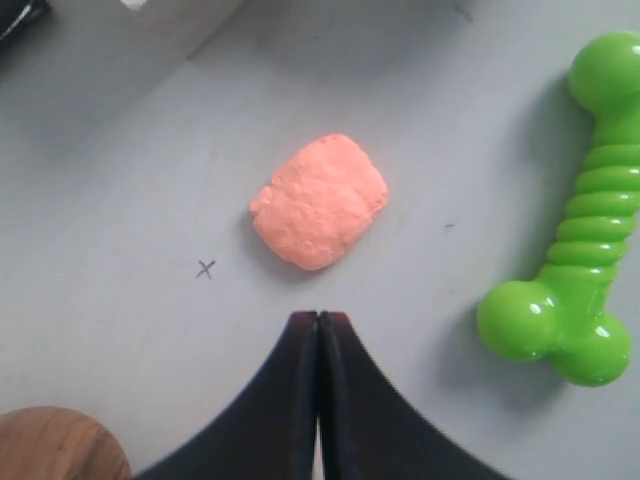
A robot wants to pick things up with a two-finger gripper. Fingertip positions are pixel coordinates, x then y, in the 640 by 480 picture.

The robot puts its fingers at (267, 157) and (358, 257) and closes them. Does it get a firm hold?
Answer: Yes

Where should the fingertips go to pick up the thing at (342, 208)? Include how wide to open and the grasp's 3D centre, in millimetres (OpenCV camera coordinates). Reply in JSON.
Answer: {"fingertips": [[268, 142], [369, 264]], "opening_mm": 66, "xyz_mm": [0, -6, 206]}

